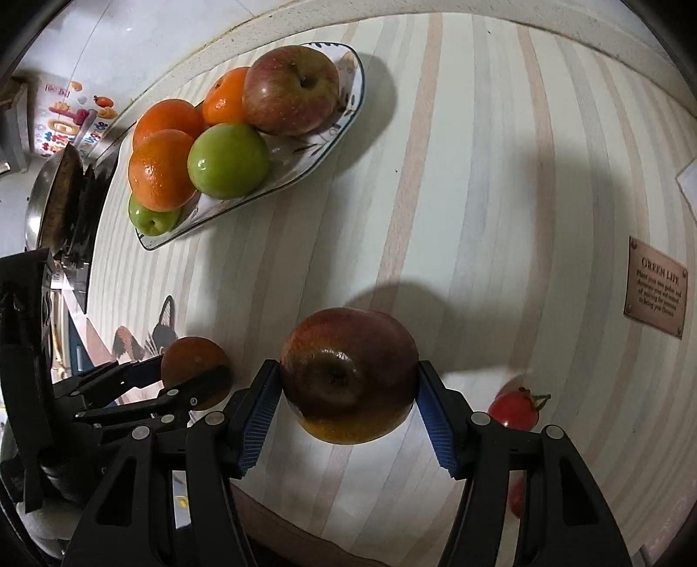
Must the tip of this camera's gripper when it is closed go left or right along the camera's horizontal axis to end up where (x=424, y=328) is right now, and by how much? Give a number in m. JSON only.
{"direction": "right", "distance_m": 0.040}

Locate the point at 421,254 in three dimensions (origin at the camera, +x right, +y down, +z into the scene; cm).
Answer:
(4.0, -2.2, 13.9)

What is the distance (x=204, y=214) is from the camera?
0.629 feet

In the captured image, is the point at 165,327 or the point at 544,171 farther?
the point at 165,327

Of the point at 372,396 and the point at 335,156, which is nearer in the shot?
the point at 372,396

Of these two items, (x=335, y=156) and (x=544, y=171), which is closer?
(x=544, y=171)

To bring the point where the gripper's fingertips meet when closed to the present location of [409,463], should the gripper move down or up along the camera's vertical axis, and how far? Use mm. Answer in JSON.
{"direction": "down", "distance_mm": 62}

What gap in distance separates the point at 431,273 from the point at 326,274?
6.1 centimetres

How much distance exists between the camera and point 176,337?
22.0 cm

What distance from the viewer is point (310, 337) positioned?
0.340 ft

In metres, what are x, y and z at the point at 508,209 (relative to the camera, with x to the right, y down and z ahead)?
(0.088, -0.046, 0.121)

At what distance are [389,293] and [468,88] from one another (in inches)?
5.99

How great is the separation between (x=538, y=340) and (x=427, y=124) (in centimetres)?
14.2

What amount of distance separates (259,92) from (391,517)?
275 mm

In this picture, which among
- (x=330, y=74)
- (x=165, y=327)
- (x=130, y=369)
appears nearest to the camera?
(x=330, y=74)

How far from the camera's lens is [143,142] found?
13.0 centimetres

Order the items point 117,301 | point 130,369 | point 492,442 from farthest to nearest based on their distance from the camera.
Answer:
point 117,301 → point 130,369 → point 492,442

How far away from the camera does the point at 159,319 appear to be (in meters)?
0.235

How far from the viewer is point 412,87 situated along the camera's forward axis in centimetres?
14.3

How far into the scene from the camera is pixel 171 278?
0.228m

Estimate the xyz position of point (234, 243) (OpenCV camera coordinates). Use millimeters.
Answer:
(-85, -40, 193)

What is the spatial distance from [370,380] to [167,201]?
173 millimetres

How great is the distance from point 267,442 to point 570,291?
21.8 centimetres

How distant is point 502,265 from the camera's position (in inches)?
4.80

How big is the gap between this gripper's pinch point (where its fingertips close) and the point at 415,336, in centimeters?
4.0

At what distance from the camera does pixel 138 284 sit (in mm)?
263

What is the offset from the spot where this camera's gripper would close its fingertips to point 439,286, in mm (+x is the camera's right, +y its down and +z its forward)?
(48, -41, 5)
